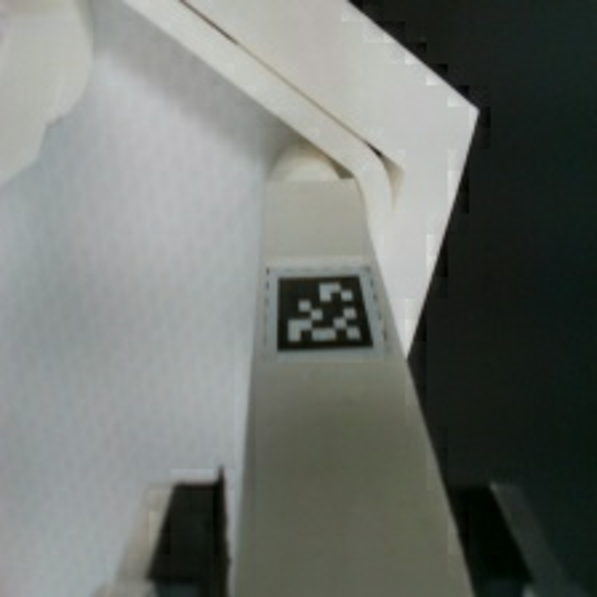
Operator: So which is further, pixel (201, 449) or pixel (102, 126)?
Robot: That would be pixel (201, 449).
Operator: Which of pixel (441, 225) and pixel (233, 507) is at the greater distance from the camera?
Robot: My answer is pixel (233, 507).
Operator: Need depth of pixel (105, 558) from the camera.
Robot: Depth: 8.0 inches.
Operator: In this photo, does pixel (43, 150) lie less than 3 inches from the point the shot was taken from? Write 1 for yes and 0 for no.
Robot: 0
Operator: i need the depth for pixel (246, 289)
Robot: The depth is 7.3 inches.
Operator: Please give distance of pixel (102, 126) from pixel (246, 289).
Robot: ~2.6 inches
